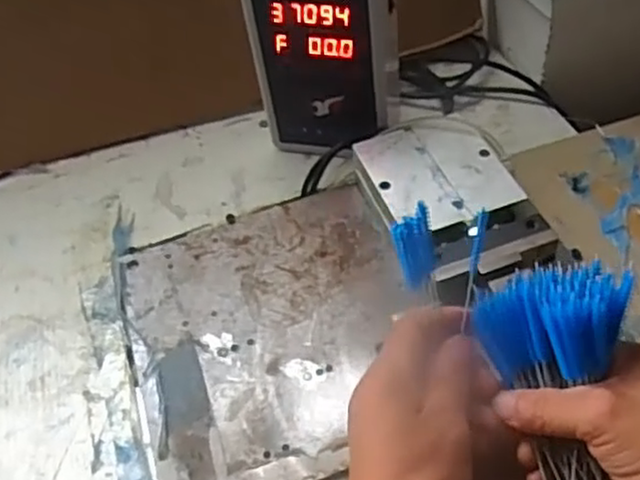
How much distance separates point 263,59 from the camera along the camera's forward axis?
0.570m

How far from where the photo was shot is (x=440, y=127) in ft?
1.853

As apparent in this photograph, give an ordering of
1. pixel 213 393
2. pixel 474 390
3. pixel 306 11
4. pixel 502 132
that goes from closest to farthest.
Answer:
pixel 474 390 < pixel 213 393 < pixel 306 11 < pixel 502 132

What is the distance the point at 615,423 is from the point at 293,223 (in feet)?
0.976

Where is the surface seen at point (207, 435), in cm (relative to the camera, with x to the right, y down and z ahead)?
(-7.0, 12.2, 45.1)

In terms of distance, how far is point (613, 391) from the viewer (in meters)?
0.354

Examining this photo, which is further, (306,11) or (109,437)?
(306,11)

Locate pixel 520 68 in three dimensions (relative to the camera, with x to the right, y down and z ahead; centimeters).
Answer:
(20.1, -17.2, 69.2)

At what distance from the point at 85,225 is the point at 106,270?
0.061 metres

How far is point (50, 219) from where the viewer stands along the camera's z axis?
0.620 meters

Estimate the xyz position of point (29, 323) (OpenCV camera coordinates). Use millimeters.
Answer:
(-216, 62, 545)

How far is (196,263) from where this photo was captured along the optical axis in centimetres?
54.8

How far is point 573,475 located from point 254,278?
0.850 feet

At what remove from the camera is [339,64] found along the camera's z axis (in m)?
0.552

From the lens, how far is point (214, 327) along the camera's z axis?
0.506 metres

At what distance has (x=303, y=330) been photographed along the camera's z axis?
49.5 cm

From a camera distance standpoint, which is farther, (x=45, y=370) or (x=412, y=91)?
(x=412, y=91)

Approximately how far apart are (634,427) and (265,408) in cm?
22.4

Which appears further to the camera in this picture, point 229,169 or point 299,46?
point 229,169

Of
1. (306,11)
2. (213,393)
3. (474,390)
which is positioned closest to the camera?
(474,390)

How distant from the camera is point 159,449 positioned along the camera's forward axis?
449 mm

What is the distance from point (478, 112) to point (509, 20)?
0.109 meters

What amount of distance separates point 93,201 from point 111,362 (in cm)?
17.3
